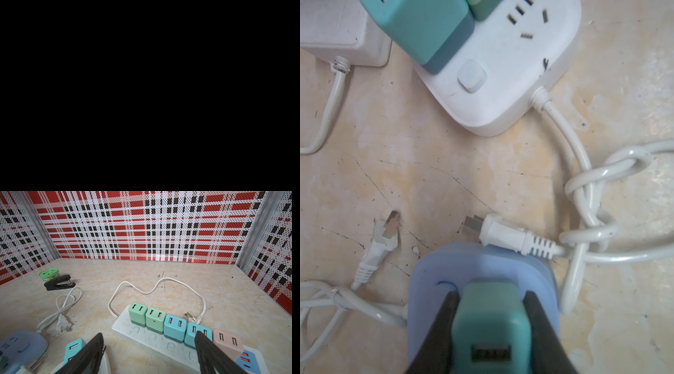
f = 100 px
**My camera shows the long strip near (158,345); should I move up or down in this frame to point straight at it?
A: down B: up**
A

**The long strip near (158,345), relative to the gripper: left side or right side?
A: left B: right**
B

**Would moving the gripper 10 centimeters in its pointing direction leave it still before the long strip near (158,345)?
A: Yes B: No**
B

